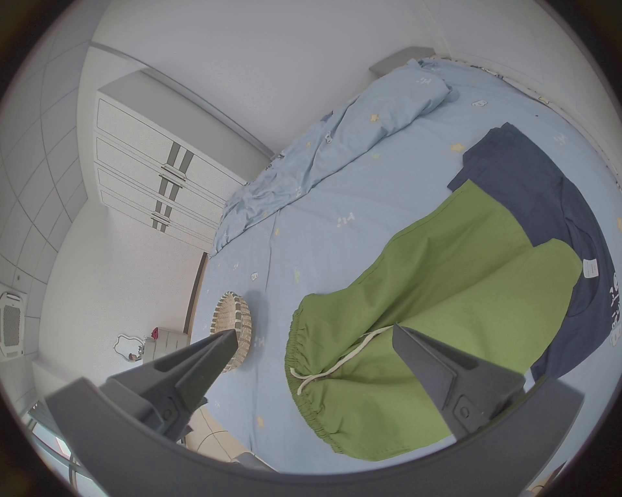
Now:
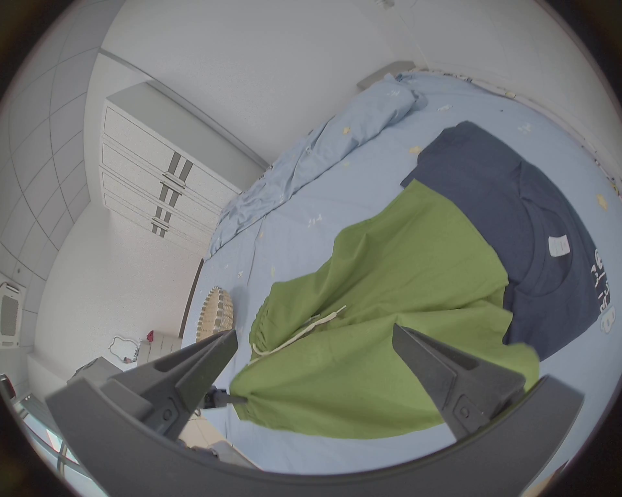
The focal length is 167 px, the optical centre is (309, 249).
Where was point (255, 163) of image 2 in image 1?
[259, 151]
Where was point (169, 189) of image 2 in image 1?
[169, 182]
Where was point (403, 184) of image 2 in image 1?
[451, 187]
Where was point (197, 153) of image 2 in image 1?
[197, 143]
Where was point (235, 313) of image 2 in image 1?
[253, 321]
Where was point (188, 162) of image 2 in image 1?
[188, 152]
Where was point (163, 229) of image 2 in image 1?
[164, 224]
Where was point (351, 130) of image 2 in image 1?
[380, 118]
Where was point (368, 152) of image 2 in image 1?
[401, 144]
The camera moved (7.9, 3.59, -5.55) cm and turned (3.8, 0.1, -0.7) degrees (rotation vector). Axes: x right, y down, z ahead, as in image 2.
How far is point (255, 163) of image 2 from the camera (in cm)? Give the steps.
In image 1: (259, 151)
Lens distortion: too large to triangulate
Estimated depth ≈ 157.6 cm
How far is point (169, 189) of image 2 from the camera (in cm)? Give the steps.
In image 1: (169, 182)
Lens distortion: too large to triangulate
Estimated depth ≈ 122.8 cm
